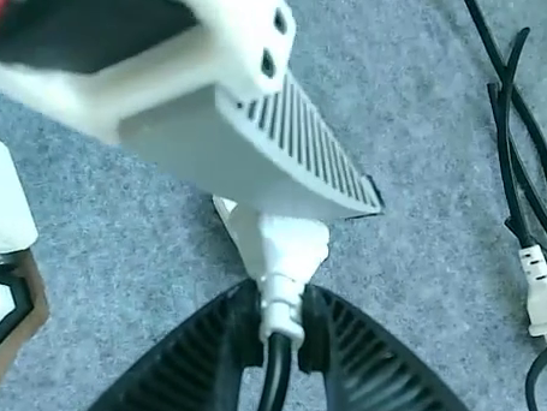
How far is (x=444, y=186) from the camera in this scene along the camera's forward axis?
0.249m

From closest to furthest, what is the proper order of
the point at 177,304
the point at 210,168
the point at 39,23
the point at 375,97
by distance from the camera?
the point at 39,23 → the point at 210,168 → the point at 177,304 → the point at 375,97

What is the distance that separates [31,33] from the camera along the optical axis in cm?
7.6

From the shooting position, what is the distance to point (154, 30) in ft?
0.262

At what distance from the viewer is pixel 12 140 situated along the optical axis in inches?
9.14

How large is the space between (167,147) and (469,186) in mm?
191

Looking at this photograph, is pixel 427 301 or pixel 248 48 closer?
pixel 248 48

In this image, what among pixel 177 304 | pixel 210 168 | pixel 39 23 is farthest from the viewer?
pixel 177 304

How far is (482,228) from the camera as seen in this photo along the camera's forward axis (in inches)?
9.70

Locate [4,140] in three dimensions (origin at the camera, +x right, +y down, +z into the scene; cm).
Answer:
(-10.9, -2.7, 23.2)

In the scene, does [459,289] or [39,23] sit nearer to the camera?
[39,23]

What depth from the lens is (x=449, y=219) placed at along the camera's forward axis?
9.67 inches

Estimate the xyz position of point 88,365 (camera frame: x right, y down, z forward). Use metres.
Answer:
(-0.069, 0.061, 0.214)

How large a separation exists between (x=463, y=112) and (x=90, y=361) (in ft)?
0.652

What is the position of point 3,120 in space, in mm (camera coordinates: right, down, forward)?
(-110, -35, 234)

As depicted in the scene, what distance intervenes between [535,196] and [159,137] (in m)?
0.212

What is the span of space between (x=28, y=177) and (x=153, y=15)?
0.570 feet

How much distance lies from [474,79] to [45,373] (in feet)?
0.755

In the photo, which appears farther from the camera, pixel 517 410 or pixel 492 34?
pixel 492 34

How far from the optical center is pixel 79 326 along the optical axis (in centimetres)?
21.6

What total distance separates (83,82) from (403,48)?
208 mm

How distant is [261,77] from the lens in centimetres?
8.4

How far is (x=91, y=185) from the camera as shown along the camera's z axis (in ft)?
0.759
